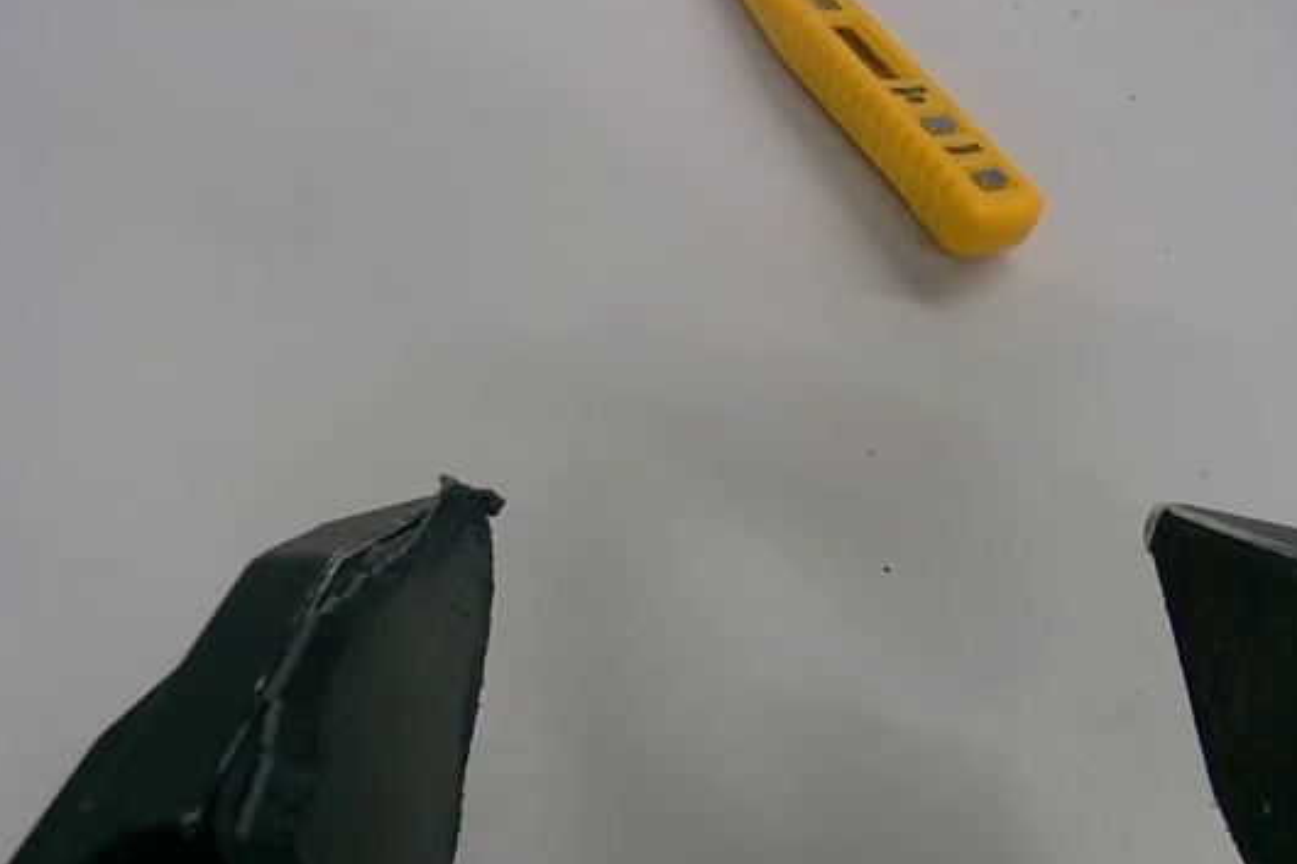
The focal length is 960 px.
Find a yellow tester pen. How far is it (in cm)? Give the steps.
Position in the image: (894, 108)
Edges: (851, 142), (924, 72)
Apparent size = √((924 - 851)² + (142 - 72)²) = 101 px
Real size ≈ 1.8 cm
Depth = focal length · real size / apparent size = 960 · 1.8 / 101 = 17.1 cm
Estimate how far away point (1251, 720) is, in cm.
8.1
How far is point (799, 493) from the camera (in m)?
0.147
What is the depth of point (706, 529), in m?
0.145
